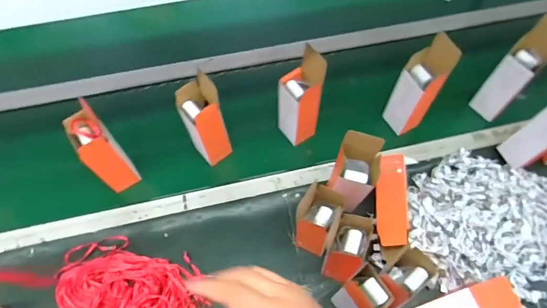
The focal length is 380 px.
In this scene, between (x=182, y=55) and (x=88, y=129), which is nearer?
(x=88, y=129)

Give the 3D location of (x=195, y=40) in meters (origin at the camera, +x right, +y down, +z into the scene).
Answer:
(-0.223, -0.324, 1.148)

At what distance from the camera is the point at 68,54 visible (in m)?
1.214

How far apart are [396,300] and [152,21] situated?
995 mm

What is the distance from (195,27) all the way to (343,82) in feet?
1.500

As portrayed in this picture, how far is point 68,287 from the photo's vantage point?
738mm

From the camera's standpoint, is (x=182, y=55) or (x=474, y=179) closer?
(x=474, y=179)

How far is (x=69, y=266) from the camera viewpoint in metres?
0.785

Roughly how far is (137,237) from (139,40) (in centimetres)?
64.4

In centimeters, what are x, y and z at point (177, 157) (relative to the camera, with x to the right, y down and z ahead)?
(-23.8, 1.2, 97.3)

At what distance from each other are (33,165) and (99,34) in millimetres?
438

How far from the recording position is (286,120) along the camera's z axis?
2.771 ft

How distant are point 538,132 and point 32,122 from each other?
1157mm

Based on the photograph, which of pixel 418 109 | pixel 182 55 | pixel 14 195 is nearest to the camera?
pixel 418 109

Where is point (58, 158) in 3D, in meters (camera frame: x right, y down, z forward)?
(-0.541, 0.014, 0.998)

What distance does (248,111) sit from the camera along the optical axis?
1008 millimetres

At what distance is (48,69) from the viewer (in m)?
1.234

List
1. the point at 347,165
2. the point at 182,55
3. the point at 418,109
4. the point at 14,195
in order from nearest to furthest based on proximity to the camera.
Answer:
the point at 347,165 → the point at 418,109 → the point at 14,195 → the point at 182,55

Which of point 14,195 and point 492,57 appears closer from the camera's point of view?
point 492,57

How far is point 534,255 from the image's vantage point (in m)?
0.720

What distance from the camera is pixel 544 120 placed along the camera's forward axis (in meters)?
0.762

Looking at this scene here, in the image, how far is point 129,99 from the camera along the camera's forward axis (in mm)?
942

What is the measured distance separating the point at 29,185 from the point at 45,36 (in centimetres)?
46.1
